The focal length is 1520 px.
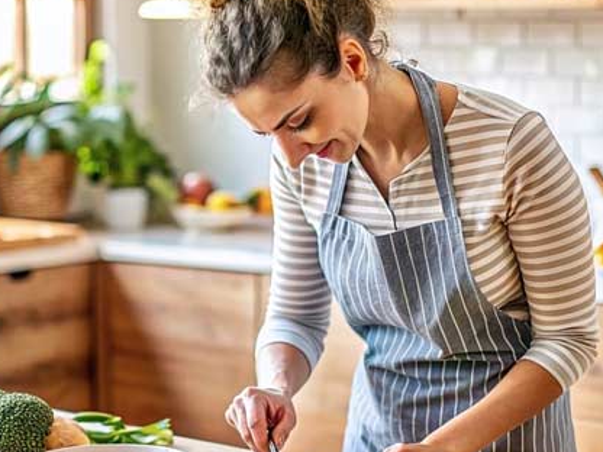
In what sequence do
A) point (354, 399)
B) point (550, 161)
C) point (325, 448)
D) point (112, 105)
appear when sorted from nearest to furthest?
point (550, 161) < point (354, 399) < point (325, 448) < point (112, 105)

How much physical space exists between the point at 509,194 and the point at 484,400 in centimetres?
34

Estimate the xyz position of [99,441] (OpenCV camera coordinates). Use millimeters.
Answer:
(-345, 368, 2577)

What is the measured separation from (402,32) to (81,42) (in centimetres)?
125

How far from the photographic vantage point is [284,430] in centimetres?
245

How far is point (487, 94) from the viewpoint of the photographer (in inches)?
103

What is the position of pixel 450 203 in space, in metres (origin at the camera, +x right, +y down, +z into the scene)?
(0.25, -0.04, 2.57)

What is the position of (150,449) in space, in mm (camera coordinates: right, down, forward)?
(-230, 340, 2295)

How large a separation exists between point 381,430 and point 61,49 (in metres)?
3.03

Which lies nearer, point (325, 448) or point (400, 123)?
point (400, 123)

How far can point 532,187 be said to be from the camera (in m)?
2.45

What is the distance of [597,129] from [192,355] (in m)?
1.44

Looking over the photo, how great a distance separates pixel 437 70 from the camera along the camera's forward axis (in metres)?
5.01

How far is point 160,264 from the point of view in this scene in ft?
15.6

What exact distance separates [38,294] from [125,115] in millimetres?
823

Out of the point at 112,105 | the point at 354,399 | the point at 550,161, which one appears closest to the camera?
the point at 550,161

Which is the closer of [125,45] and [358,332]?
[358,332]

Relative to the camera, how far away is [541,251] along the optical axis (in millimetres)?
2461

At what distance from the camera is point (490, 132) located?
251 centimetres

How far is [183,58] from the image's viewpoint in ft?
18.3

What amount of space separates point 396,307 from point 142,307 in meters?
2.22

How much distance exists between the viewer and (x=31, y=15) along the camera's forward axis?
5.36m

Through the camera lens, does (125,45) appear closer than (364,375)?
No
